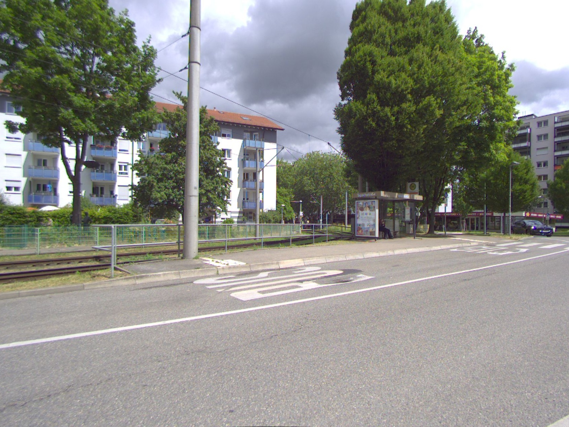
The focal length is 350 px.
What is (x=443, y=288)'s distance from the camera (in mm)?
7072

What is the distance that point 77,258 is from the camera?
12579 mm

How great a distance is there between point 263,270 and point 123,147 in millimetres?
44912

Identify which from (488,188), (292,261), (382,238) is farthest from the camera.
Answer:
(488,188)

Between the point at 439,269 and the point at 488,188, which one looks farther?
the point at 488,188

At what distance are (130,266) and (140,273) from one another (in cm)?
70

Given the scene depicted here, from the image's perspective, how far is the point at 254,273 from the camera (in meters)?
8.30

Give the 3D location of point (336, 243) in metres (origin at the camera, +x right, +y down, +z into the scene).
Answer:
(2.10, 1.20, 14.36)

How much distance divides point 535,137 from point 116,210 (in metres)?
84.8

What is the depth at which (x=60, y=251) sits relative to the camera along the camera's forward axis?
14730mm

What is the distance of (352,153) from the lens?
21.3 metres

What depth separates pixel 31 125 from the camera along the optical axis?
18.8 meters

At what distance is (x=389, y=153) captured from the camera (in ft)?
66.1

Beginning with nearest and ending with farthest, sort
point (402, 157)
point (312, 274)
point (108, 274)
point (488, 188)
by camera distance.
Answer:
point (108, 274) → point (312, 274) → point (402, 157) → point (488, 188)

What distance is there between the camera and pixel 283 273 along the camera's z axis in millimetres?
8366

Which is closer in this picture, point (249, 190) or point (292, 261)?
point (292, 261)

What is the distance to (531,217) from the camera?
61337 mm

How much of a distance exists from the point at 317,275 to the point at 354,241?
7669 mm

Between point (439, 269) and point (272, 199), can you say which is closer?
point (439, 269)

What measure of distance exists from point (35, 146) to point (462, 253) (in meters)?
41.4

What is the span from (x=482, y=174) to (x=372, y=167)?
46.5 feet

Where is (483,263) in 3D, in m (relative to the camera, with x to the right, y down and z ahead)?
(5.98, 1.46, 10.75)

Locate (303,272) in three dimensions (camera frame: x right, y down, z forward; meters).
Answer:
(0.46, 1.38, 8.57)
